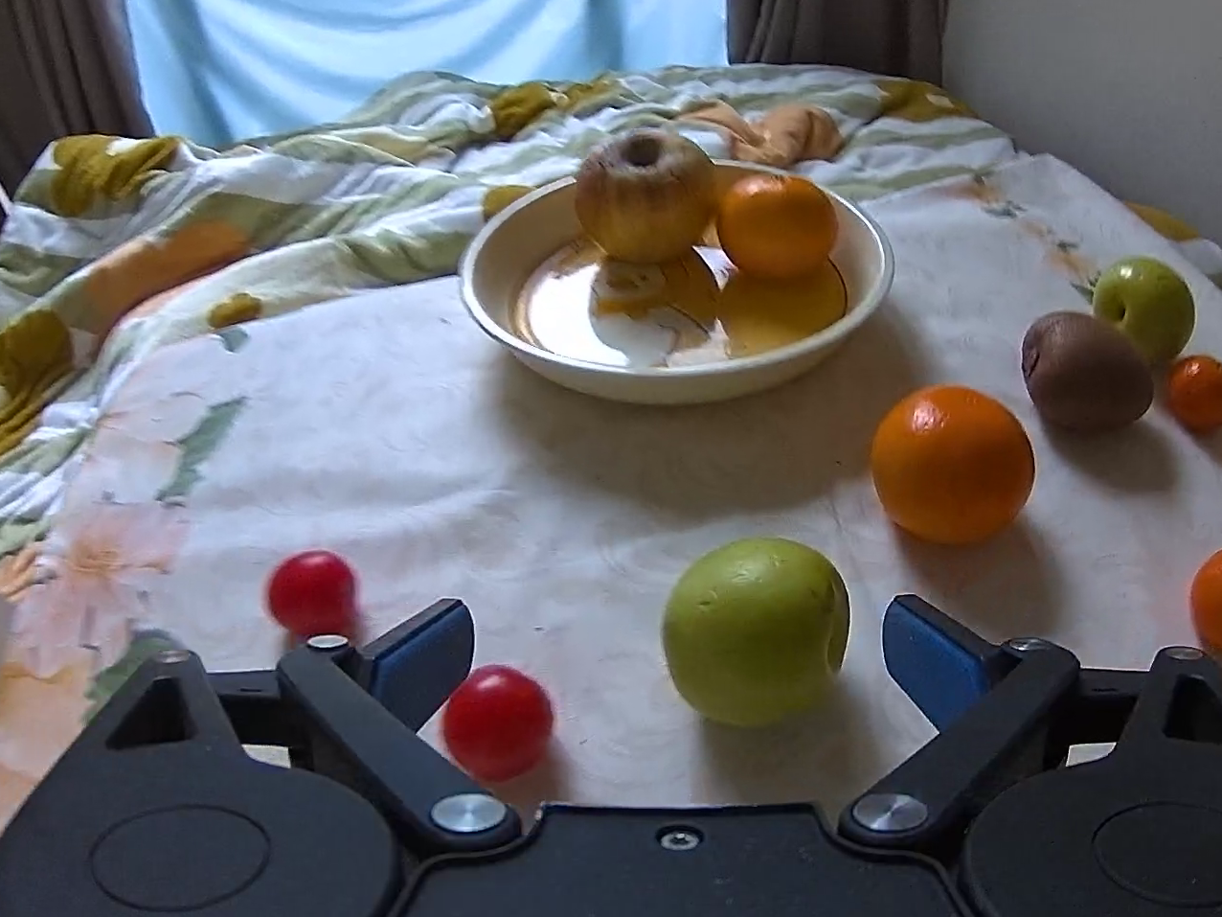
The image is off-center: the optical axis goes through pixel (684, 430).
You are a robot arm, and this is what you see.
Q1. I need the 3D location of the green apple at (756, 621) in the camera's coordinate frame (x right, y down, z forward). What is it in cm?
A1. (1.8, 4.2, 16.8)

